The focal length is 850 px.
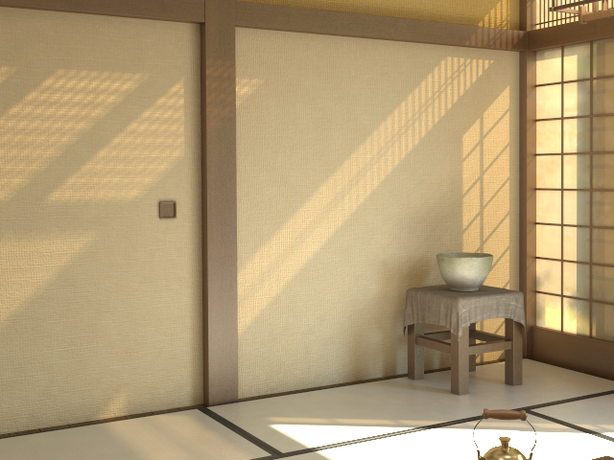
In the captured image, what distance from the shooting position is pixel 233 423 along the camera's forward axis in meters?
4.63

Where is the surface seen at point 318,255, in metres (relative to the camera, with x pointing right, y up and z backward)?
(0.07, -0.16, -5.39)

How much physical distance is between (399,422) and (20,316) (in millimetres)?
2095

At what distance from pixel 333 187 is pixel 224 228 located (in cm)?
83

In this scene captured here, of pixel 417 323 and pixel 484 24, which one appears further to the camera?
pixel 484 24

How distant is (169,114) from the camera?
4.85m

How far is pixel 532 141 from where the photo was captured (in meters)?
6.16

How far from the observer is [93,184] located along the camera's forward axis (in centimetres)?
465

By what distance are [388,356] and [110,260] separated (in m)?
2.01

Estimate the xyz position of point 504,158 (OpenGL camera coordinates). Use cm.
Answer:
(142, 52, -613)

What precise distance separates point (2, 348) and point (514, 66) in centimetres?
395

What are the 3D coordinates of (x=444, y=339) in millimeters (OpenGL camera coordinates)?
(913, -727, -5682)

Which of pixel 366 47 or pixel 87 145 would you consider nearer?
pixel 87 145

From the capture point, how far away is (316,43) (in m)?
5.30

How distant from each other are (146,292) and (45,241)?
64 cm

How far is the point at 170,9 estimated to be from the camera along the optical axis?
4736mm

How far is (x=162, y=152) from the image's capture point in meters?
4.84

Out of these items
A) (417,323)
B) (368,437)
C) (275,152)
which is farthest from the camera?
(417,323)

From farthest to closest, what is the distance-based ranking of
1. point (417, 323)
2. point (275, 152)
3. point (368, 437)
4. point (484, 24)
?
point (484, 24) > point (417, 323) > point (275, 152) > point (368, 437)

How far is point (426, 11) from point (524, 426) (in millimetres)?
2802

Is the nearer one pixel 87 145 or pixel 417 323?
pixel 87 145

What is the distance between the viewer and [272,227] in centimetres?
522

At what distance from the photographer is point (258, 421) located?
4668 millimetres
